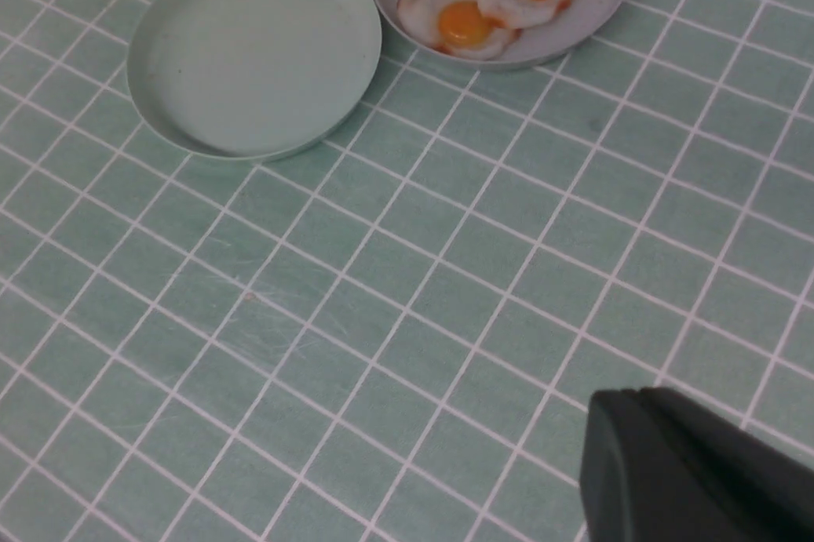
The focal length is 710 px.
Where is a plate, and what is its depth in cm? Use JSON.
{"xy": [254, 49], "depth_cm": 53.6}
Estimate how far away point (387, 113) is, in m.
0.50
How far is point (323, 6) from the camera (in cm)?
54.2
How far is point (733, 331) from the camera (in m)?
0.41
